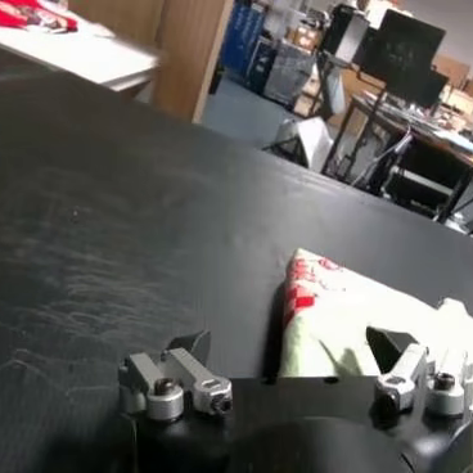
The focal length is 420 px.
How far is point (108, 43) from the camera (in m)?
0.892
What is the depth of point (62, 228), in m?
0.268
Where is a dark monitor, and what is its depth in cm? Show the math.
Position in the image: (406, 41)
Edge pixels: (374, 38), (429, 66)
Apparent span = sqrt((429 - 374)^2 + (66 - 38)^2) = 62 px
True span ≈ 31.5 cm
Distance from the camera = focal length * true span / apparent span = 420 * 31.5 / 62 = 213.4 cm
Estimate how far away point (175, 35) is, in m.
1.168
